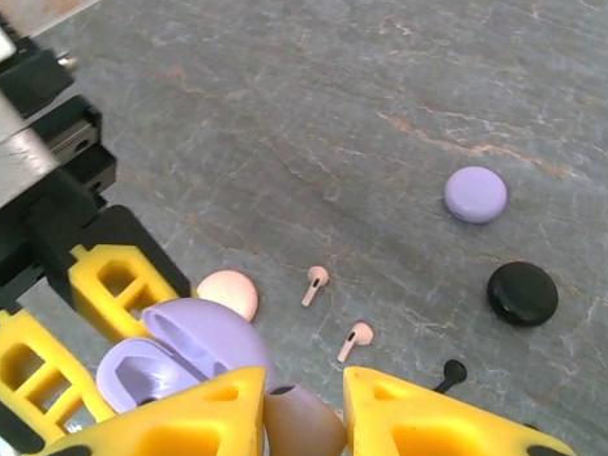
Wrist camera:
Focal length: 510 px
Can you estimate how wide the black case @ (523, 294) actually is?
0.048 m

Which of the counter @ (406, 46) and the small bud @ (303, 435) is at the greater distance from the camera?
The counter

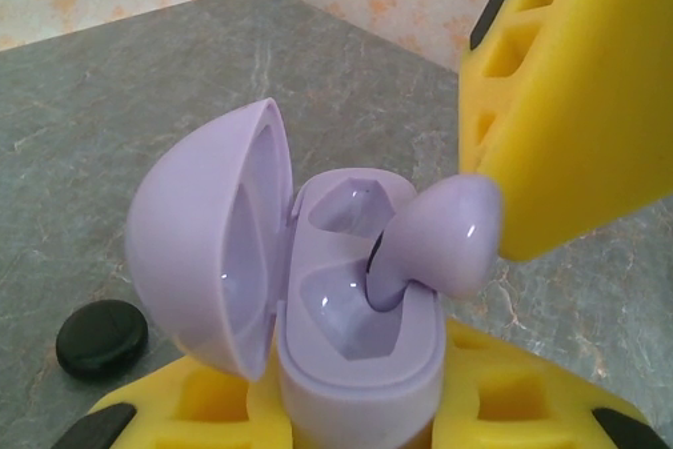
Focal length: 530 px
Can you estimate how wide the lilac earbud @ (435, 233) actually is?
0.015 m

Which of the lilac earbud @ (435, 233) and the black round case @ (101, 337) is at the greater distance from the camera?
The black round case

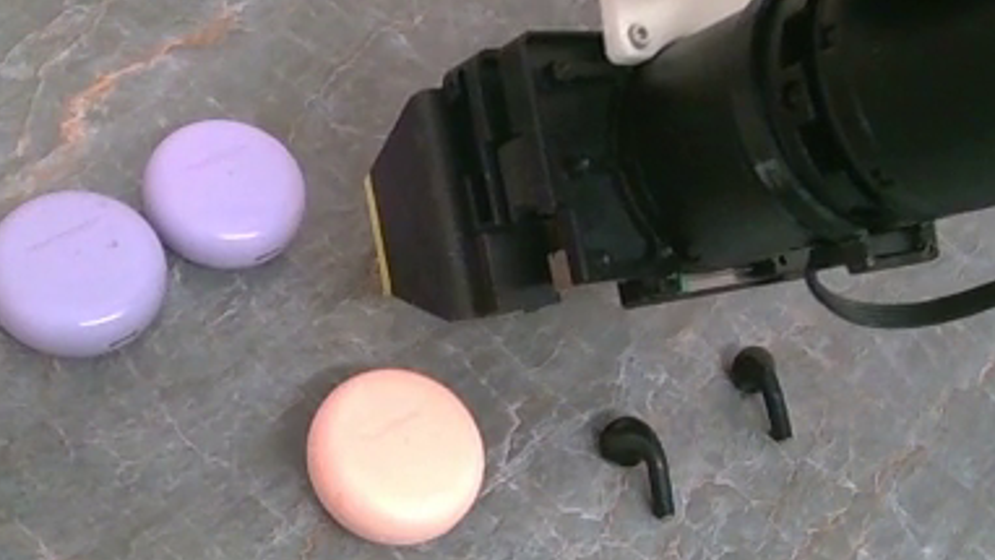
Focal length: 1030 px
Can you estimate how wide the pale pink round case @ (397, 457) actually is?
0.048 m

